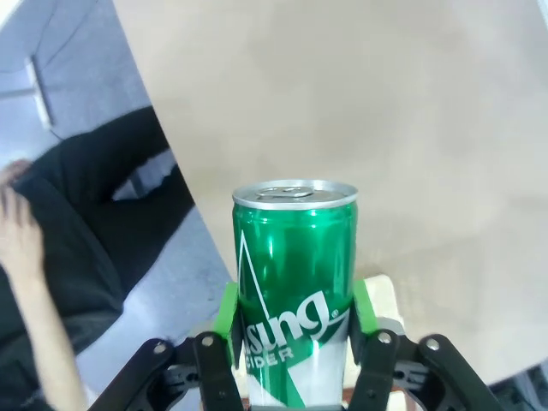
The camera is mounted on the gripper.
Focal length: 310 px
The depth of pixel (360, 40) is 33.1 cm.
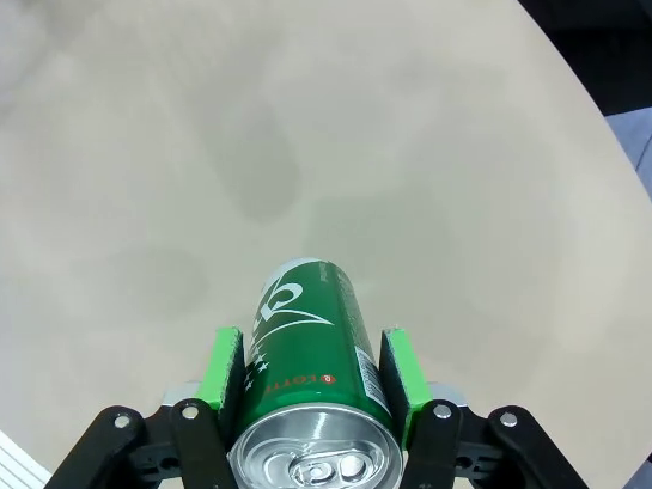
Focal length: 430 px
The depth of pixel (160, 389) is 30.4 cm.
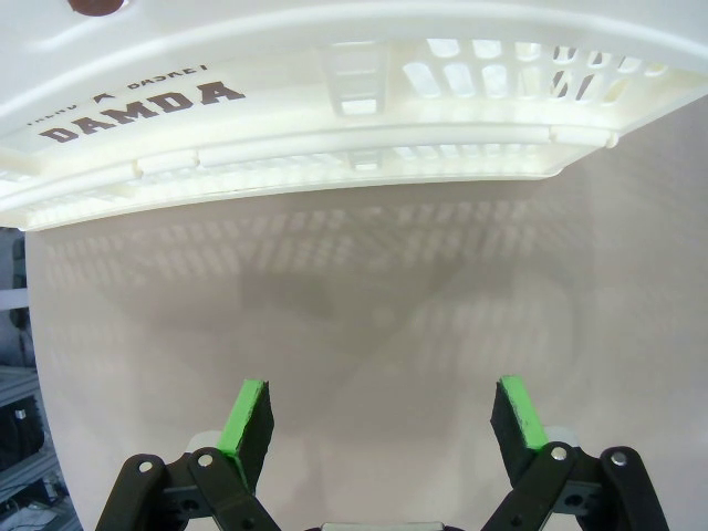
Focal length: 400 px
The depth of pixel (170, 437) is 23.5 cm.
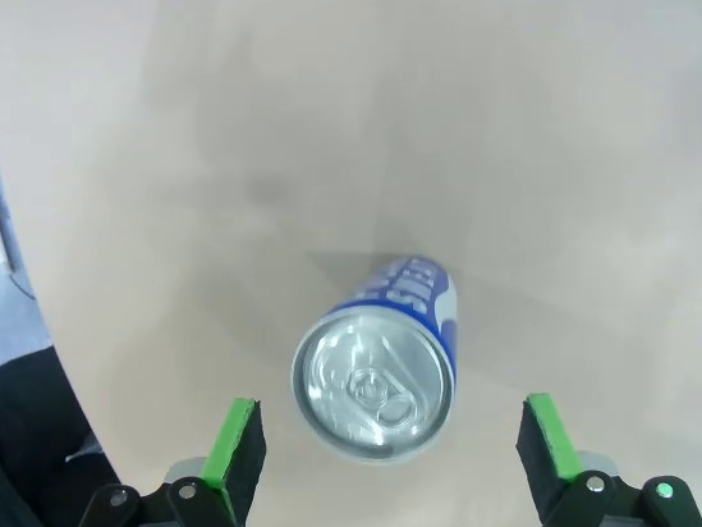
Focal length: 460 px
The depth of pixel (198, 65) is 27.5 cm.
